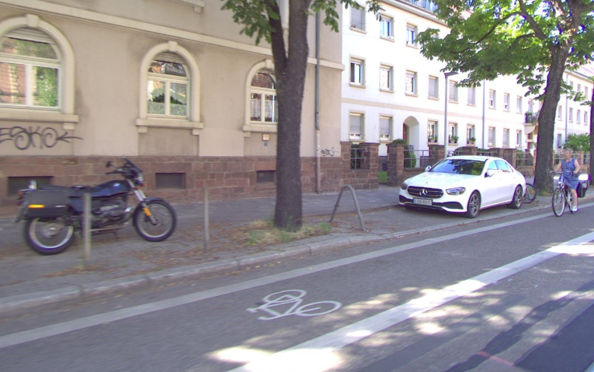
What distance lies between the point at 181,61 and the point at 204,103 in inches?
45.7

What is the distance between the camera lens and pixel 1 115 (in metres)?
8.00

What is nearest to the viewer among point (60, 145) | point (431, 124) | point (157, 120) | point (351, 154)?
point (60, 145)

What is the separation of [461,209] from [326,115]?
543cm

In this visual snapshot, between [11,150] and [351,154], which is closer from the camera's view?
[11,150]

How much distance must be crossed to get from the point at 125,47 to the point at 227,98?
2893mm

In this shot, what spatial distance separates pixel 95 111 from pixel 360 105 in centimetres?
1729

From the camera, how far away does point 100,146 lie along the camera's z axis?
937 cm

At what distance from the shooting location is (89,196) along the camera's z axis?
16.6ft

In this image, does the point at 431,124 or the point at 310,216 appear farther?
the point at 431,124

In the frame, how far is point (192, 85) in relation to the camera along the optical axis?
35.4 ft

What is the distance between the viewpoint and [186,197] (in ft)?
35.3

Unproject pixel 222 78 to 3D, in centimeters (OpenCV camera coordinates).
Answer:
(-198, -273, 1128)

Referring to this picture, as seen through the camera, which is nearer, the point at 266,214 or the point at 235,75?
the point at 266,214

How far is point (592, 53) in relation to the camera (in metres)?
15.7

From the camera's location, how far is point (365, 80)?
24508 millimetres

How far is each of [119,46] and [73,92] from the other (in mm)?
1439

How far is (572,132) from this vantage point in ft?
148

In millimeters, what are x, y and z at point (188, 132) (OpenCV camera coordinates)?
(-2731, -1314, 10787)

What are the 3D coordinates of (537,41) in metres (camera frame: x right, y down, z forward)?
(9.49, -5.50, 17.03)

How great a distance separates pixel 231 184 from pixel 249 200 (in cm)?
64

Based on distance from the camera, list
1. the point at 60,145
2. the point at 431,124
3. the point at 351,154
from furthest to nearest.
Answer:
the point at 431,124
the point at 351,154
the point at 60,145

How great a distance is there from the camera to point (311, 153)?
44.8 ft
